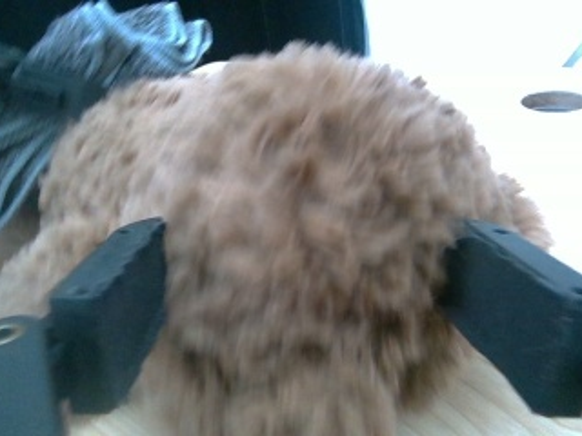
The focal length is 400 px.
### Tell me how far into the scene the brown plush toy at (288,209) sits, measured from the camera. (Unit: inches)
3.5 inches

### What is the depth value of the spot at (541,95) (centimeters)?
37.0 centimeters

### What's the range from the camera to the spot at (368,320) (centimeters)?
9.1 centimeters

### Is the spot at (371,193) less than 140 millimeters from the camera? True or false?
true

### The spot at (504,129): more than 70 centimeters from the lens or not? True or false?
false

